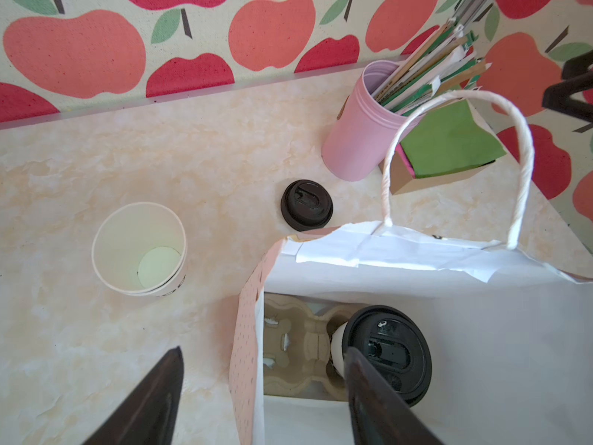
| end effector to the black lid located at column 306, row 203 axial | 0.321 m |
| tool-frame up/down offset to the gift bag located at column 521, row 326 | 0.071 m down |
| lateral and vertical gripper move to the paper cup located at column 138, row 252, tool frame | 0.164 m to the left, 0.098 m down |
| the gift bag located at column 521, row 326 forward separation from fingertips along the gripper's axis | 0.075 m |
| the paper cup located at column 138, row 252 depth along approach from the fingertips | 0.211 m |
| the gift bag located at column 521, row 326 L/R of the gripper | right |
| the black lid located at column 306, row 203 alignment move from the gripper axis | 0.073 m to the right, 0.079 m down |
